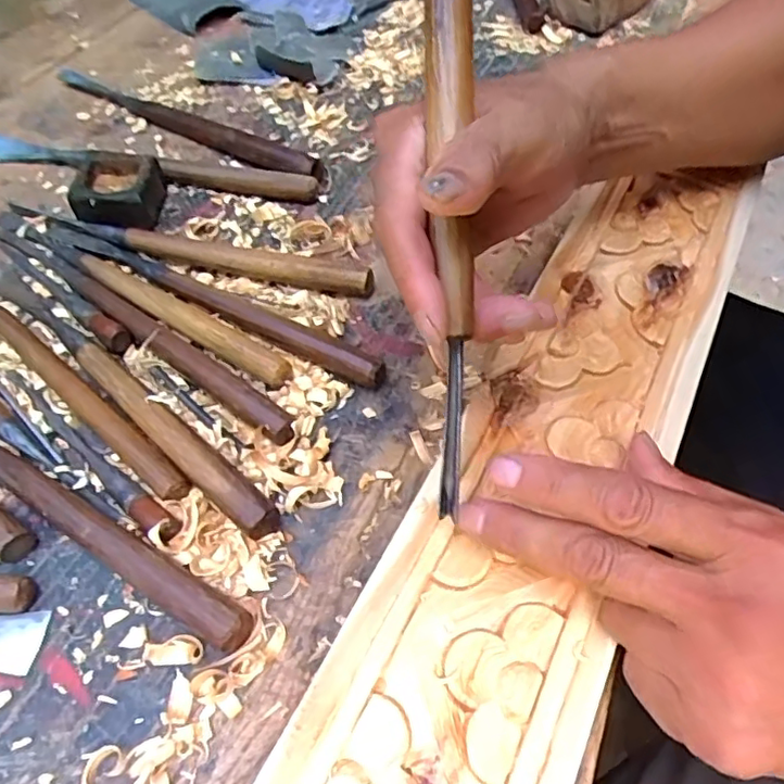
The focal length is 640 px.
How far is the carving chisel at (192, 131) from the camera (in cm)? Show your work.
Edge pixels: (63, 82), (324, 176)
Actual span ≈ 20.5 cm
Apparent span = sqrt((324 - 63)^2 + (176 - 82)^2) = 277 px
Distance = focal length * actual span / apparent span = 640 * 20.5 / 277 = 47.4 cm
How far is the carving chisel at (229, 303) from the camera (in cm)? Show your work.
Edge pixels: (45, 217), (383, 379)
Actual span ≈ 22.1 cm
Apparent span = sqrt((383 - 45)^2 + (379 - 217)^2) = 375 px
Distance = focal length * actual span / apparent span = 640 * 22.1 / 375 = 37.7 cm
